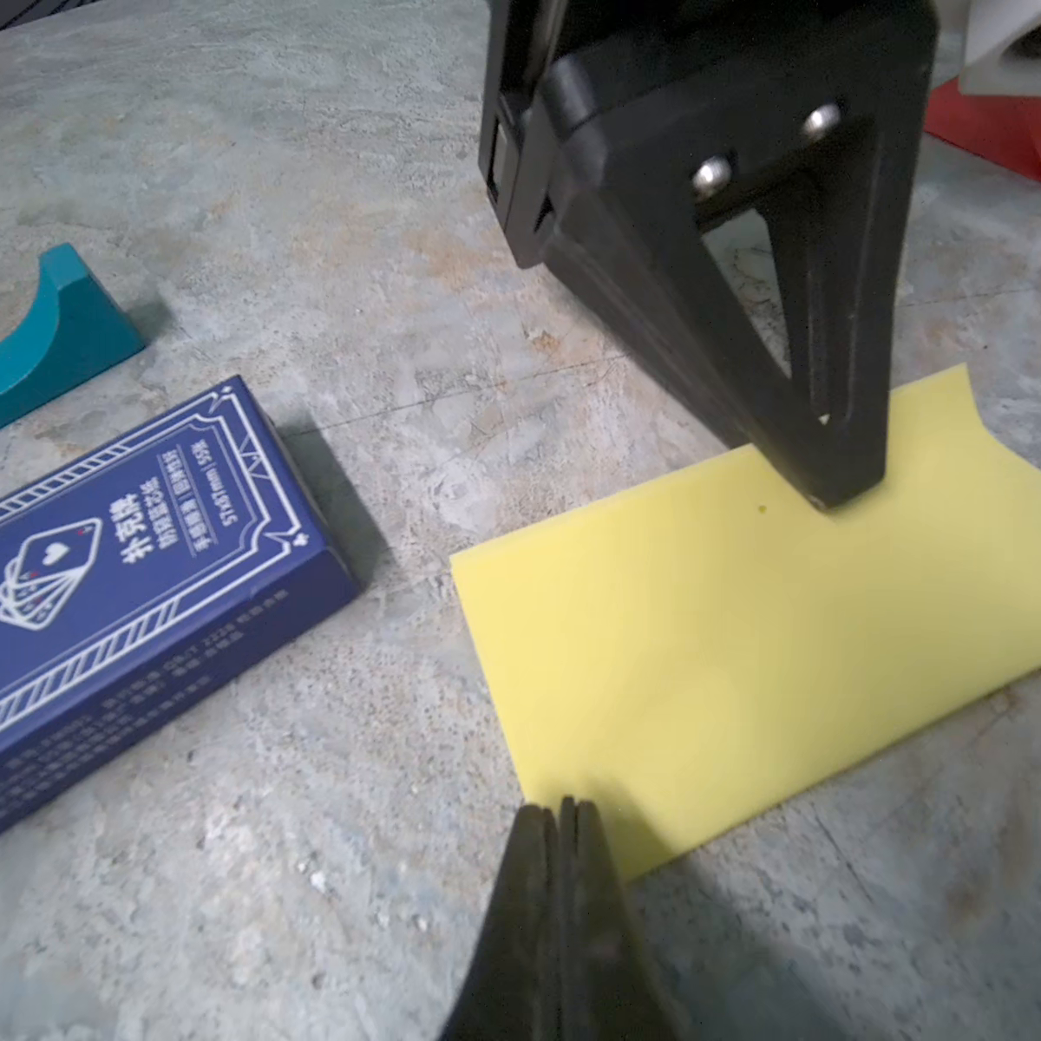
The side of the image the yellow paper at column 720, row 638 must move toward to reach the red paper at column 1032, row 135 is the right.
Along the image's vertical axis, the red paper at column 1032, row 135 is displaced from the yellow paper at column 720, row 638 in this direction: up.
the depth move for the yellow paper at column 720, row 638 to reach the red paper at column 1032, row 135, relative to the camera, is farther
